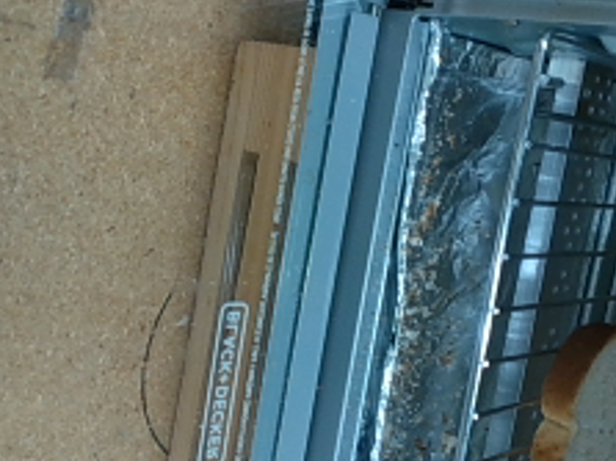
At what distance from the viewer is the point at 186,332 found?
35.9 centimetres

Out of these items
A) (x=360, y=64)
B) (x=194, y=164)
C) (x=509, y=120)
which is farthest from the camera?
(x=509, y=120)

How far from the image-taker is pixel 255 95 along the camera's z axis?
0.34 meters

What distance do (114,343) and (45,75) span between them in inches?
4.29

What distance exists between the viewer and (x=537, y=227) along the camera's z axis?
1.246 feet

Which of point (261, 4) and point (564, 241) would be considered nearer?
point (261, 4)

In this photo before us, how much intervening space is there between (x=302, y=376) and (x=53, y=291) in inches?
3.81

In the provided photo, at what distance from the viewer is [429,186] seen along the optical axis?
0.35 metres

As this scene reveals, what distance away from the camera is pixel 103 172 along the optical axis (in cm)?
31.3

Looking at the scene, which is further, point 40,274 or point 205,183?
point 205,183

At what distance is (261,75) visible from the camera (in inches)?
13.17

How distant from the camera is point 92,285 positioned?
32.2 cm

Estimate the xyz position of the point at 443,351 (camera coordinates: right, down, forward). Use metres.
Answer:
(0.061, 0.055, 0.382)

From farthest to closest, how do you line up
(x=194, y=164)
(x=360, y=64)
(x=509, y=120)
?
(x=509, y=120), (x=194, y=164), (x=360, y=64)

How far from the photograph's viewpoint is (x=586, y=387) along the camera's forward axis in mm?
306

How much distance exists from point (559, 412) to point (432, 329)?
0.08 meters

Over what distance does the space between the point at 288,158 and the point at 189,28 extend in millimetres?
75

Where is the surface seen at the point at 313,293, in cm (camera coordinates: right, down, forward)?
(0.2, 2.3, 30.7)

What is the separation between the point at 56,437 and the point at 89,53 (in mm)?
146

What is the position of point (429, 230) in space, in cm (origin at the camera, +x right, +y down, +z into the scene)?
(5.1, 0.0, 35.3)

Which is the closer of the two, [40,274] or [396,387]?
[40,274]

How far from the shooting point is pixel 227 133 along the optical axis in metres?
0.35

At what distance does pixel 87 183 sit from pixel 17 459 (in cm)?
10.6
